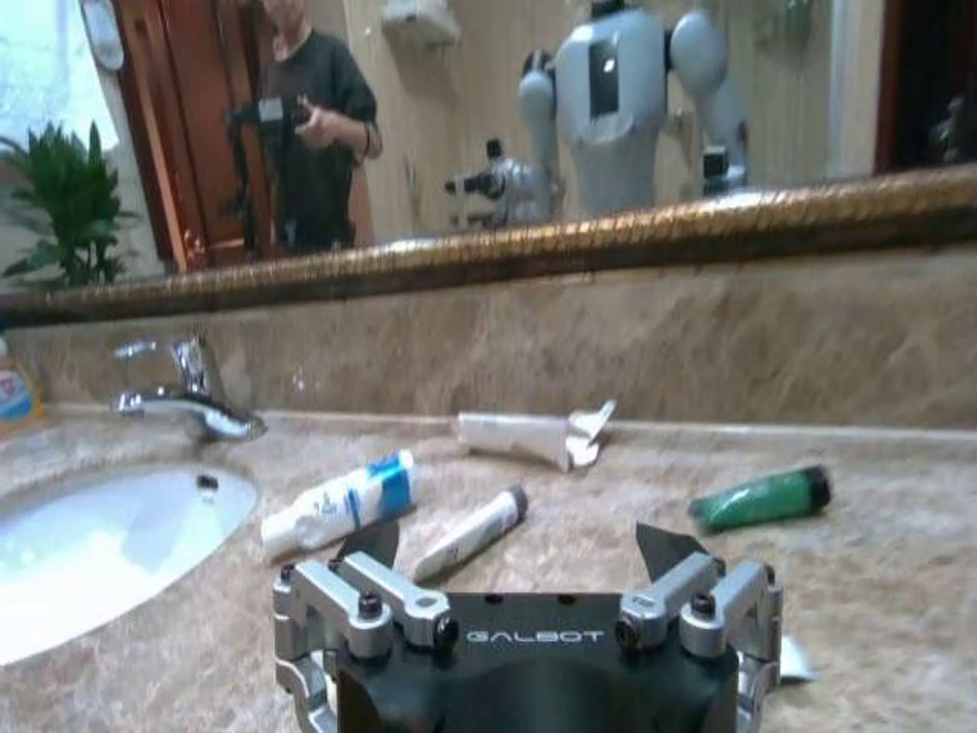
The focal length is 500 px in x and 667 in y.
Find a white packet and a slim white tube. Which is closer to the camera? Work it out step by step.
White packet: pixel (527, 437), depth ≈ 51.0 cm
Slim white tube: pixel (470, 532), depth ≈ 40.2 cm
Depths: 40.2 < 51.0
Closer to the camera: slim white tube
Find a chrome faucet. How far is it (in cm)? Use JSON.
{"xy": [177, 397], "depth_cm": 67.2}
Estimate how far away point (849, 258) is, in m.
0.453
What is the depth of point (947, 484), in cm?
39.2
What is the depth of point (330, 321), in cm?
69.8
